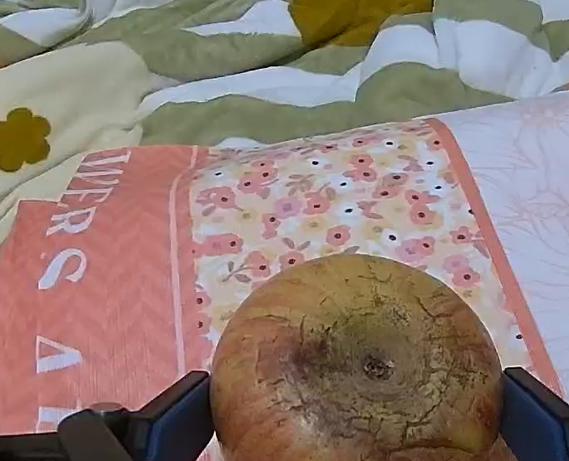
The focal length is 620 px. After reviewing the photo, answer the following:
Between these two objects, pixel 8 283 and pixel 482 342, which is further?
pixel 8 283

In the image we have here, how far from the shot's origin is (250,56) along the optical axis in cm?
60.1

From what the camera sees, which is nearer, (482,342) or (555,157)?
(482,342)

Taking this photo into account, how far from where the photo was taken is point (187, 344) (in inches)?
8.04

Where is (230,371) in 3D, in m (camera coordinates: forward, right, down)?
(0.130, -0.012, 0.030)

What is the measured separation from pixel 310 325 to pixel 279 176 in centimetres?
12.3

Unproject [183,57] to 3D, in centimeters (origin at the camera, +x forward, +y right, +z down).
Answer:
(60.3, -10.4, -17.3)

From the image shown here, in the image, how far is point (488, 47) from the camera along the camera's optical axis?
506 millimetres

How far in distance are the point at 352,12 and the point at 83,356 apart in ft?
1.67

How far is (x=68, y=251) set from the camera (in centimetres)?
23.1

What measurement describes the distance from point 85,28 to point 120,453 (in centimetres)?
73.3

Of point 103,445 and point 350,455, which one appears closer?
point 103,445

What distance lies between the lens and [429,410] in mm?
119

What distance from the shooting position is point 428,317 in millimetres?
133

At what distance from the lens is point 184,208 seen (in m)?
0.24

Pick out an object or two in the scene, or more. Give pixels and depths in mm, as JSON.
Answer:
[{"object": "wrinkled reddish apple", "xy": [354, 397], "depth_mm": 120}]

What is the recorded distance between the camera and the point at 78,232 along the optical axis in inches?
9.40
